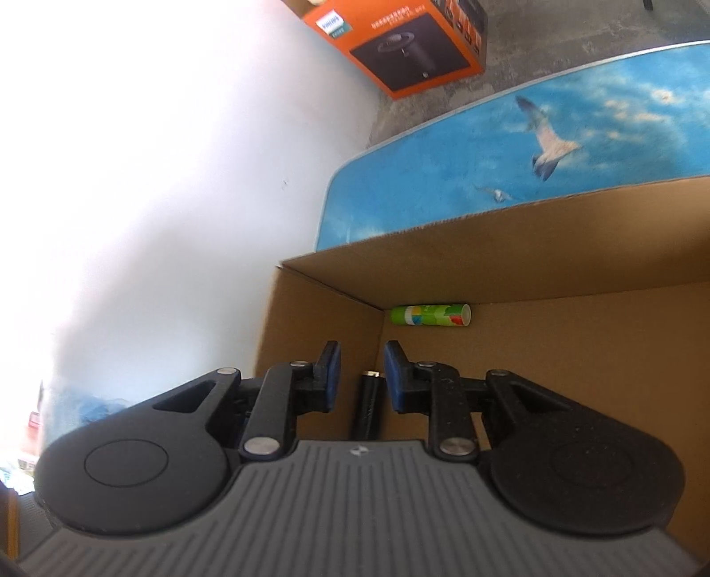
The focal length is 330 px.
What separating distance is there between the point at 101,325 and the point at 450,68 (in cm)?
129.2

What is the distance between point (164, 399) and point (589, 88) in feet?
1.16

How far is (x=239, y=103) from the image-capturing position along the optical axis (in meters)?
0.85

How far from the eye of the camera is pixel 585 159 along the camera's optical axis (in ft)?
0.67

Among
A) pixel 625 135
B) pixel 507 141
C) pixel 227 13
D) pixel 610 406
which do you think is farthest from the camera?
pixel 227 13

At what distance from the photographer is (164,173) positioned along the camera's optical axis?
2.329 feet

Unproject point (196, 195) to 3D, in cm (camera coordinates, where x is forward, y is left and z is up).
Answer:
(77.3, 42.3, 20.0)

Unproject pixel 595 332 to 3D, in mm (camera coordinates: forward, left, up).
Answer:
(166, -147, -37)

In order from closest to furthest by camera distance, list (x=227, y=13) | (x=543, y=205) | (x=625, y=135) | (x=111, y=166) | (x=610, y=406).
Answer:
(x=543, y=205)
(x=610, y=406)
(x=625, y=135)
(x=111, y=166)
(x=227, y=13)

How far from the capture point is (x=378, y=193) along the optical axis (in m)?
0.37

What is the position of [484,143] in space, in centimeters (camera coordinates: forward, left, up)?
(28.1, -11.8, 12.2)

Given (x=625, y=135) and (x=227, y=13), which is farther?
(x=227, y=13)

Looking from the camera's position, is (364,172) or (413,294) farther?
(364,172)

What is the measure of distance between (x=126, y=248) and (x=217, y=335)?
326mm

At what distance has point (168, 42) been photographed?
0.67 meters

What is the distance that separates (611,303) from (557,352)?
0.155 ft

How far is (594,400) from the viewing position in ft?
0.50

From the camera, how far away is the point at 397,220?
328 mm

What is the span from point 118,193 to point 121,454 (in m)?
0.82

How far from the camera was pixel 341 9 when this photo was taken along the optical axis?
82.0cm

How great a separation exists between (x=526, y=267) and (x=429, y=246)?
0.181 feet

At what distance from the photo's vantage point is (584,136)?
0.21 meters

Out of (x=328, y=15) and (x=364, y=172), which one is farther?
(x=328, y=15)
